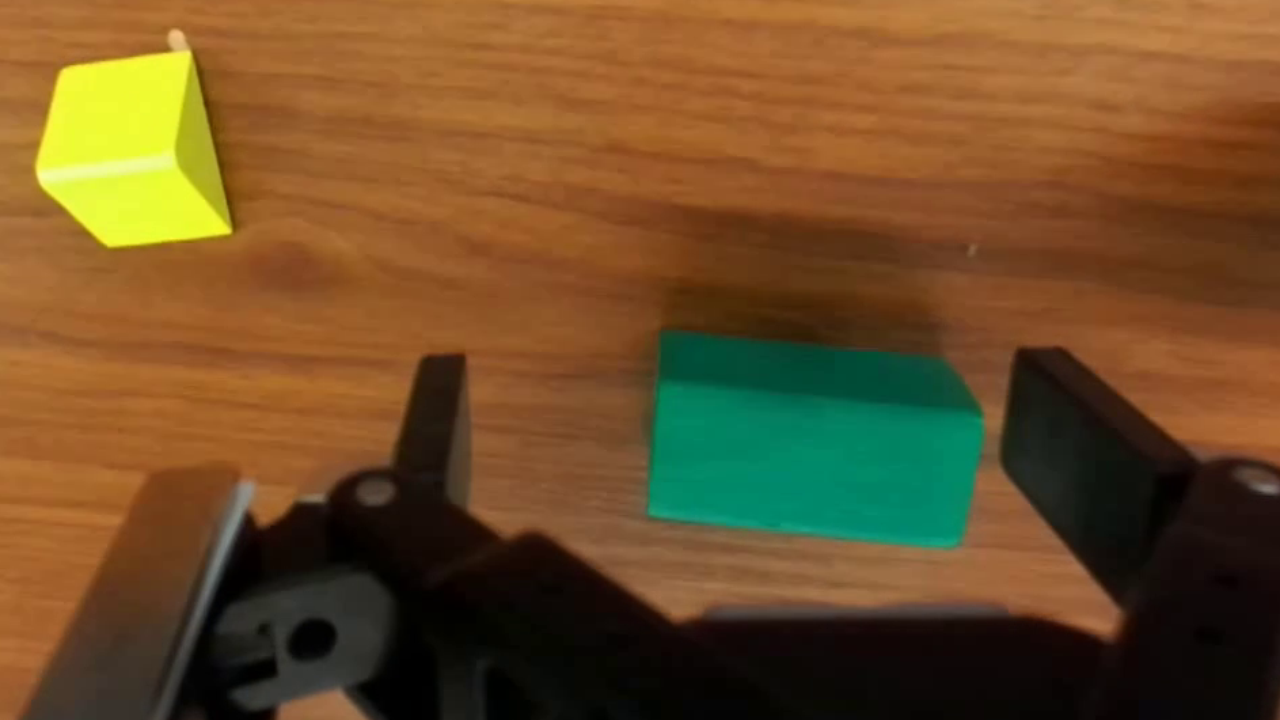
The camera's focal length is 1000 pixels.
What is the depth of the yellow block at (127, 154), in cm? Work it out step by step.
True span ≈ 3.8 cm
Endpoints: (115, 59), (140, 244)
Span in the image = sqrt((140 - 115)^2 + (244 - 59)^2) = 187 px
Distance from the camera = focal length * true span / span in the image = 1000 * 3.8 / 187 = 20.3 cm
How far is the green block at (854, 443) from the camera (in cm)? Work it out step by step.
True span ≈ 5.7 cm
Endpoints: (653, 424), (978, 456)
Span in the image = sqrt((978 - 653)^2 + (456 - 424)^2) = 327 px
Distance from the camera = focal length * true span / span in the image = 1000 * 5.7 / 327 = 17.4 cm
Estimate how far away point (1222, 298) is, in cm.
19.9
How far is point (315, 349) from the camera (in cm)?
22.2
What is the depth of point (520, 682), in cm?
8.4
